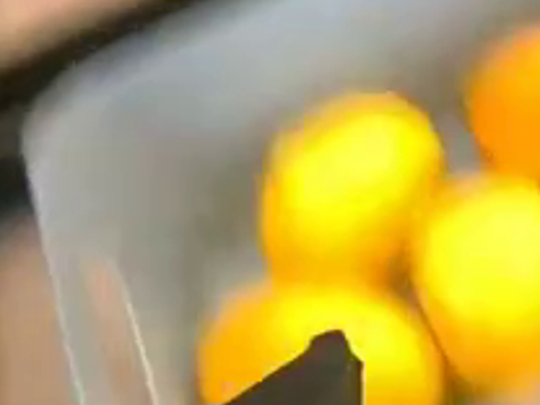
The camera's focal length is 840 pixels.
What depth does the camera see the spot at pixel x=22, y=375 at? 31.0 cm
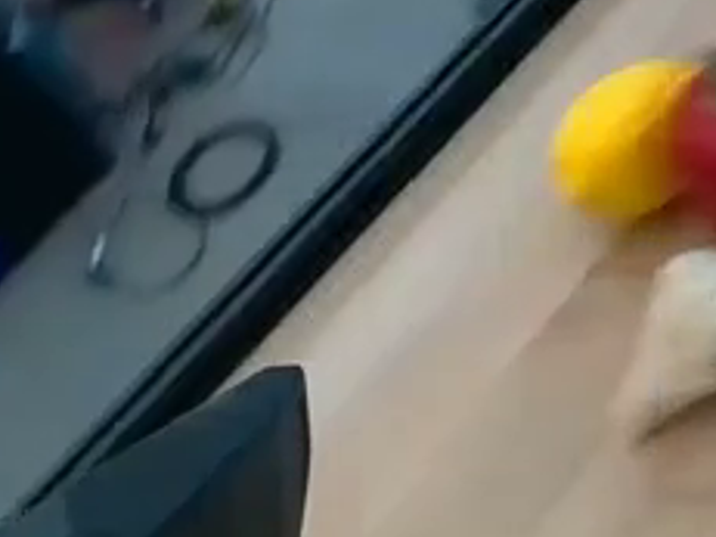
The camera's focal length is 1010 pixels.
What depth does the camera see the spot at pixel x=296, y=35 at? 243.4 cm
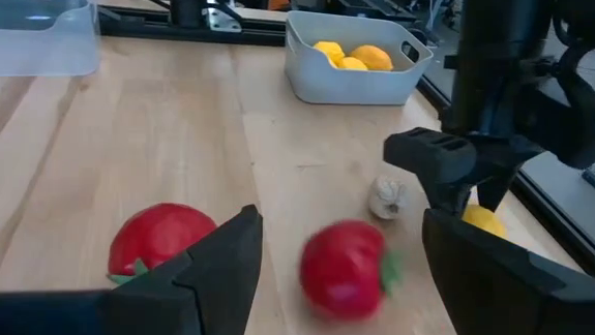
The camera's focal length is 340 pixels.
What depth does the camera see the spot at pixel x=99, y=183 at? 30.8 cm
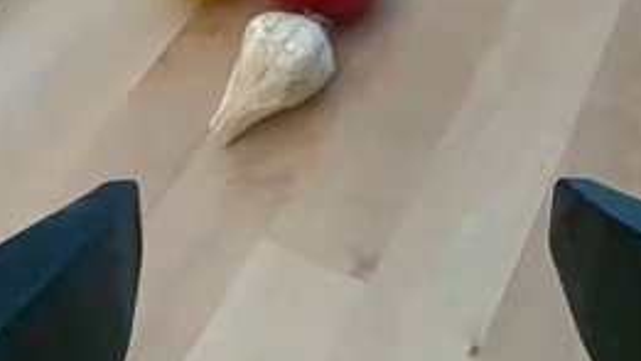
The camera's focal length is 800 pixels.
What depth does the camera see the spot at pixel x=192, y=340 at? 30.5 cm
